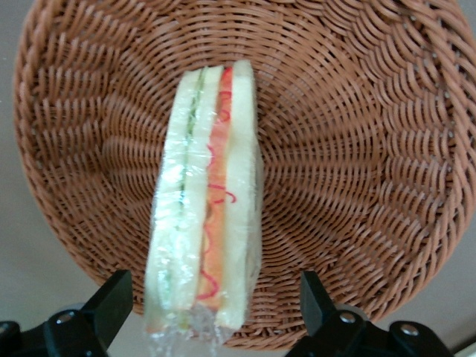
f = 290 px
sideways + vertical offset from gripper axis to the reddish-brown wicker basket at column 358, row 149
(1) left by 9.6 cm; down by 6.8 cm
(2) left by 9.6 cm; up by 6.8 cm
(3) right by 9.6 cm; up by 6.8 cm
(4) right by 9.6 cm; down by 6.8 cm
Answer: (3)
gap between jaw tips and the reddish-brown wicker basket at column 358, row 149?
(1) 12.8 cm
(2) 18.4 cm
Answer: (1)
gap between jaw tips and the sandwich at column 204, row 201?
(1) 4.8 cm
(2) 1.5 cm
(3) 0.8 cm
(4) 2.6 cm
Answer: (1)
